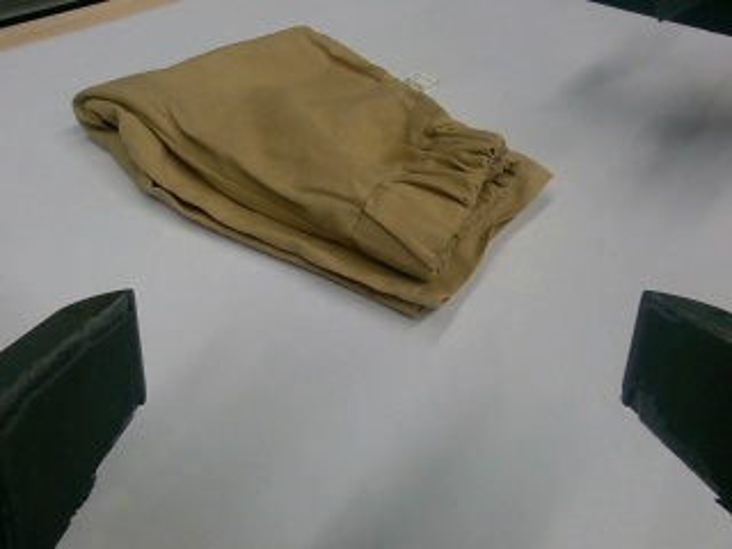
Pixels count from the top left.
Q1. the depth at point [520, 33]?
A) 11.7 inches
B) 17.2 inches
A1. B

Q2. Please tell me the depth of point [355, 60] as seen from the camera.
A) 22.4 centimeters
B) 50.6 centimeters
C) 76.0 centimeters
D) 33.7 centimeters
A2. D

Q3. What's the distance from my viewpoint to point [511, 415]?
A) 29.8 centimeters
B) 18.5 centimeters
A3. B

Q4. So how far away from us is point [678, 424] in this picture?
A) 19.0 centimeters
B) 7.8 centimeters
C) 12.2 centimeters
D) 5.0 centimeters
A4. B

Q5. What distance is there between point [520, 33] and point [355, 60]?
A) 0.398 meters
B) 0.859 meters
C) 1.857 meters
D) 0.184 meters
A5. D

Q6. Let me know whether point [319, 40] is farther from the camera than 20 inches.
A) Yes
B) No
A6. B

